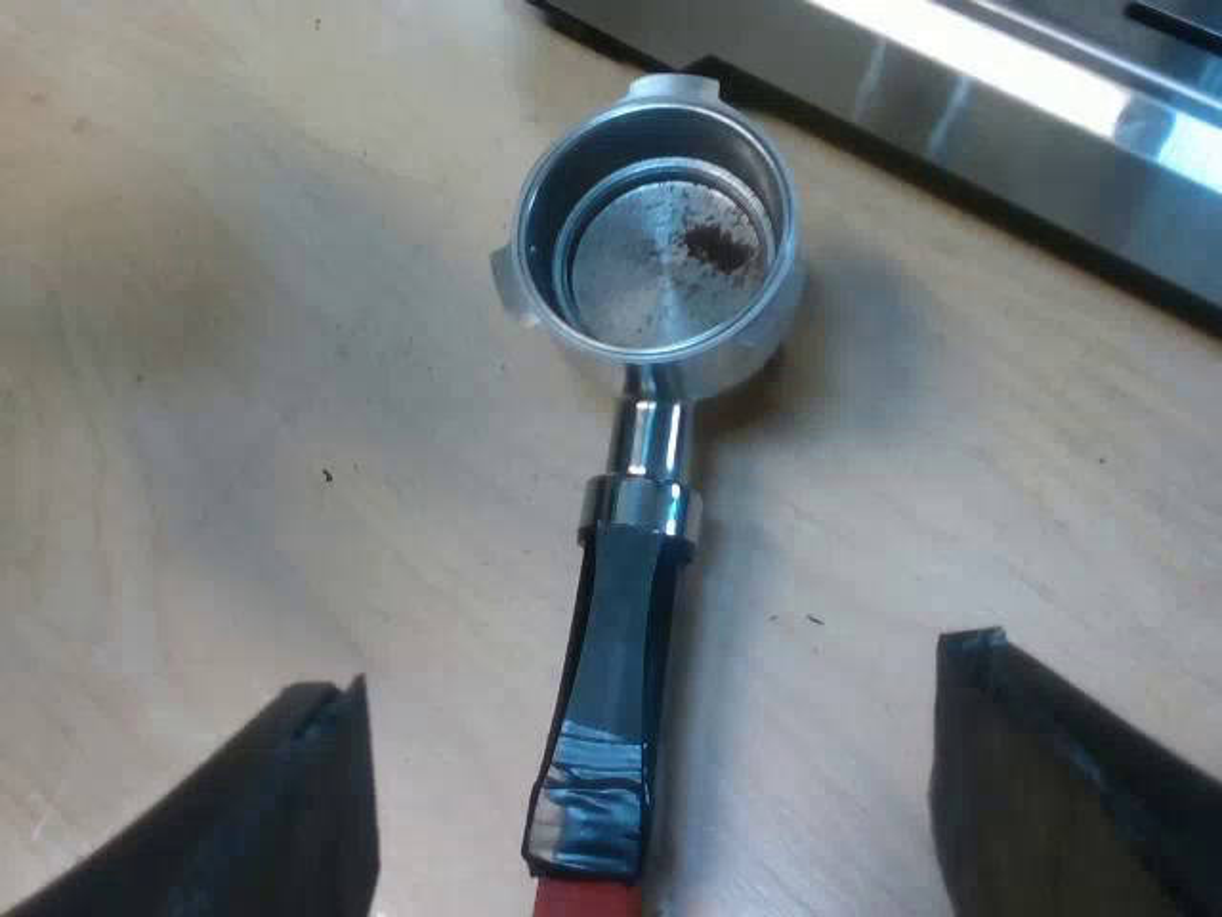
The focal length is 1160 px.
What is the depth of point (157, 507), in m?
0.305
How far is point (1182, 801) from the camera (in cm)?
7.9
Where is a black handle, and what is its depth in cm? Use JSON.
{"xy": [592, 797], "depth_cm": 23.1}
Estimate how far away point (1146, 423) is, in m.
0.272
